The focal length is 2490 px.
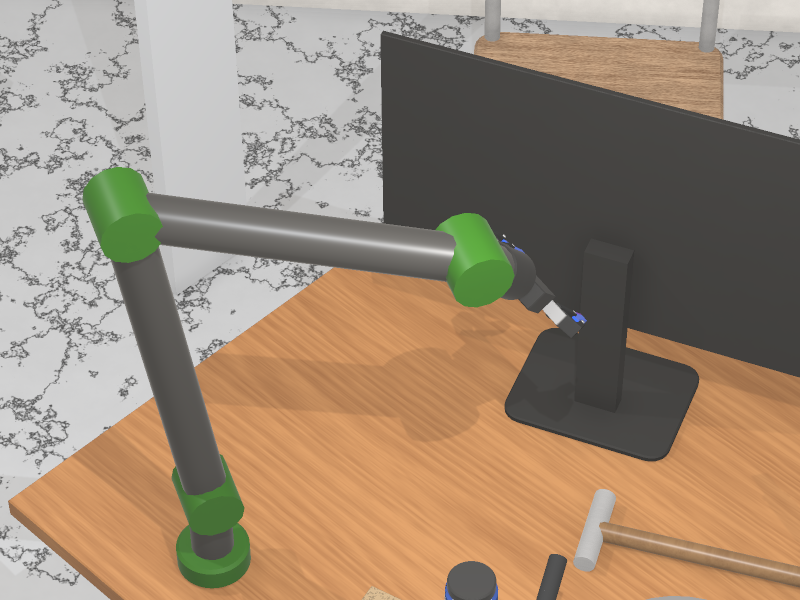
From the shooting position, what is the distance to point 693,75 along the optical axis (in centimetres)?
435.8

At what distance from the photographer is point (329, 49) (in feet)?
16.79

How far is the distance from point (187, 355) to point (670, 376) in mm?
756

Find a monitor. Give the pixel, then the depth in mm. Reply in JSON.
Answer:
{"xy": [603, 229], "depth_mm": 2988}

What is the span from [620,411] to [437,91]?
0.51 m

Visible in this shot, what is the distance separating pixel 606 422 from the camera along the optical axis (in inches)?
124.34

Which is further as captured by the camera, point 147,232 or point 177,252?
point 177,252

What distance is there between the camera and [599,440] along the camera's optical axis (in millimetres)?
3138

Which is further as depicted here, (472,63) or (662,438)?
(662,438)

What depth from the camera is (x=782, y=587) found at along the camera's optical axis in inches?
117.66

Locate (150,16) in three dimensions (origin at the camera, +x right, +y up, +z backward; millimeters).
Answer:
(-416, 473, -4151)

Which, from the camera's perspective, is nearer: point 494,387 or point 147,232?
point 147,232

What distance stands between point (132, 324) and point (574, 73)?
183.4 cm

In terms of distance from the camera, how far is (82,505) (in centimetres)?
308.3

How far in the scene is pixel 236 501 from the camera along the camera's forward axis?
2899 millimetres

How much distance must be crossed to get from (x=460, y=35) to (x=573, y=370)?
2031mm

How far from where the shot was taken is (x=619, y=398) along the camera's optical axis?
317.0cm

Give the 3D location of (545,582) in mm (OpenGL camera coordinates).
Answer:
(167, -323, -2850)
